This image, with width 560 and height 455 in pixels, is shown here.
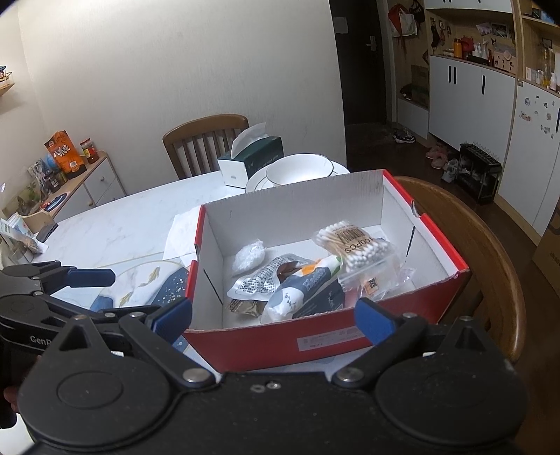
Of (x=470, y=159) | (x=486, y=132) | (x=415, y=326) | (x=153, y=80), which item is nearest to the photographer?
(x=415, y=326)

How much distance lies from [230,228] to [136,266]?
22.1cm

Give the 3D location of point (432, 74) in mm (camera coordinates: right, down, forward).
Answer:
(1404, -1477, 1667)

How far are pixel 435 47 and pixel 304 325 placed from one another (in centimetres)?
261.8

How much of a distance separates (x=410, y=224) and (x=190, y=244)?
14.74 inches

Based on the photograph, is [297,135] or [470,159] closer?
[297,135]

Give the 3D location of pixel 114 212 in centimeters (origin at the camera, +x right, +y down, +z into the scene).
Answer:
(-46.2, -7.6, 64.8)

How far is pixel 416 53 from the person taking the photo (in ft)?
5.842

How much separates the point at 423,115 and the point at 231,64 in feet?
6.679

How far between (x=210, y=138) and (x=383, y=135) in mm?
2043

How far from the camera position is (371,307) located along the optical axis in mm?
109

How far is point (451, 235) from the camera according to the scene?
409mm

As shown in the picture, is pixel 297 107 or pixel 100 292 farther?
pixel 297 107

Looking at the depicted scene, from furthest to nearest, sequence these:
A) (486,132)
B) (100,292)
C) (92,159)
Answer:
(486,132)
(92,159)
(100,292)

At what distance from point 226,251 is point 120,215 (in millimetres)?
409

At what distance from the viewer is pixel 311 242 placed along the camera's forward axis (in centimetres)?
42.2

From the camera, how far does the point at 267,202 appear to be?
37.6cm

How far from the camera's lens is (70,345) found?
0.201 ft

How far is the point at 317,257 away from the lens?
0.395 meters

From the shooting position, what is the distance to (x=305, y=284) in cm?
24.8

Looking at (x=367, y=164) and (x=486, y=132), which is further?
(x=367, y=164)

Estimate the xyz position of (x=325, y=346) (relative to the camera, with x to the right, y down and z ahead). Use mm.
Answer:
(52, 111, 250)

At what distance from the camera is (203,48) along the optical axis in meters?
0.931
